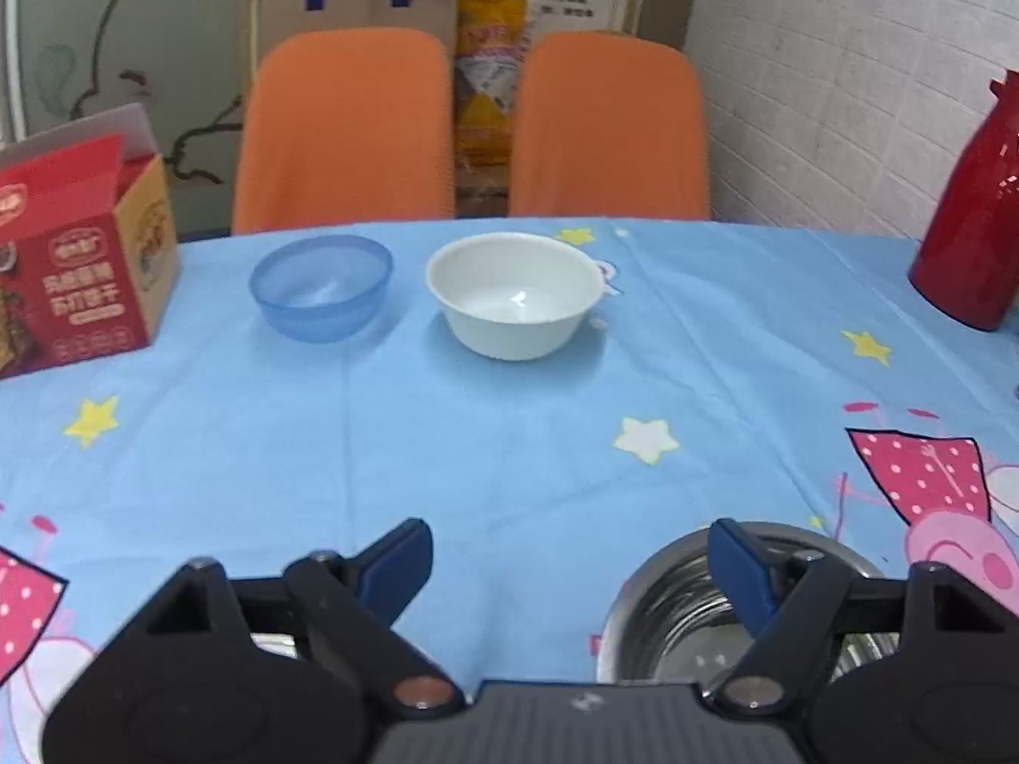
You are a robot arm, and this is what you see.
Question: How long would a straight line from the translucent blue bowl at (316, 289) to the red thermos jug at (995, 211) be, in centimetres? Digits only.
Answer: 65.2

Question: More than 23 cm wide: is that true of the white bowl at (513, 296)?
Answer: No.

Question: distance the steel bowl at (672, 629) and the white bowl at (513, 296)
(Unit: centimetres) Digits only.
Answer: 26.7

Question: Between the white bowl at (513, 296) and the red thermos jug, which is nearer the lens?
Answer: white bowl

